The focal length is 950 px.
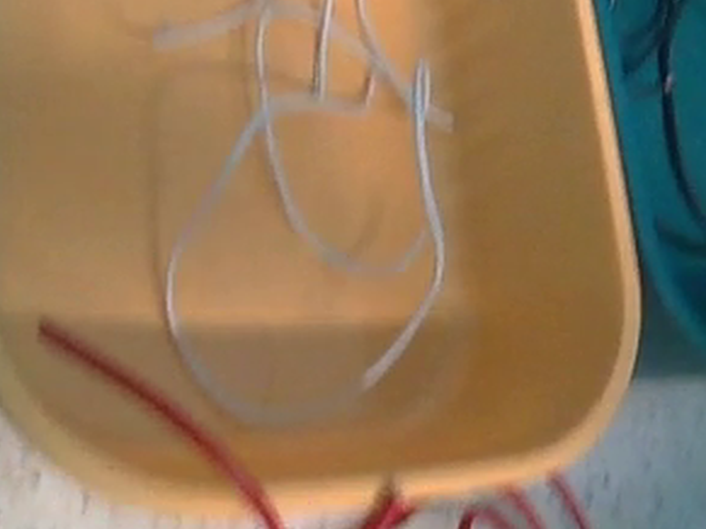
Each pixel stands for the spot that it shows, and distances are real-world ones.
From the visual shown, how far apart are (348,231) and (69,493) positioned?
4.06 inches

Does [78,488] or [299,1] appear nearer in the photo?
[78,488]

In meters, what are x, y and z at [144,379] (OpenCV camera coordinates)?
(-0.051, 0.028, 0.238)

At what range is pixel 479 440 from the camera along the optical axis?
0.23 metres

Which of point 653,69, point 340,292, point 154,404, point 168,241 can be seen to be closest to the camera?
point 154,404

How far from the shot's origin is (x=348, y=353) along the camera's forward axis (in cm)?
26.7

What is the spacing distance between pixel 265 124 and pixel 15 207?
74 mm

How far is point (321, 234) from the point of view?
0.894ft

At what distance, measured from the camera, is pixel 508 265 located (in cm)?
27.5

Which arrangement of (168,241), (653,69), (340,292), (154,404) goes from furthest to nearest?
(653,69), (340,292), (168,241), (154,404)

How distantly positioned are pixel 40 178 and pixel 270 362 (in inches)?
2.98

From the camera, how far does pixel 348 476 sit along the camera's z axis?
0.19 meters

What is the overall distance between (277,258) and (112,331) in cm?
5.0

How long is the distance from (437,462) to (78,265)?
100 mm

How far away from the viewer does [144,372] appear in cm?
23.8

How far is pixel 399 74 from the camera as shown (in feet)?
0.98

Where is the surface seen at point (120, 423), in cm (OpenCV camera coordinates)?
(-5.6, 3.8, 23.1)

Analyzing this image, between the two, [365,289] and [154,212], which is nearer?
[154,212]

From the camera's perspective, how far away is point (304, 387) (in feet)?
0.85

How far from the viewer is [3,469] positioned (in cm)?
22.1

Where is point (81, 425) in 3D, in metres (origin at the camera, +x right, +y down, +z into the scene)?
(-0.063, 0.037, 0.226)

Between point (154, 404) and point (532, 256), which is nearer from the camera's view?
point (154, 404)

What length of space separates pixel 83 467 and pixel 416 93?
172 millimetres
